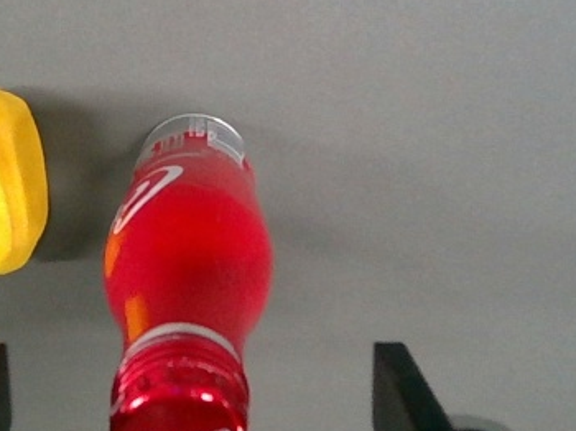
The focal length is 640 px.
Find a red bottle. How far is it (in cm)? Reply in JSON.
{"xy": [188, 249], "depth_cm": 16.0}
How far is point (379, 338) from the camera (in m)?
0.32
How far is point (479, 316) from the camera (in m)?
0.32
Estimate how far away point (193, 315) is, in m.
0.14
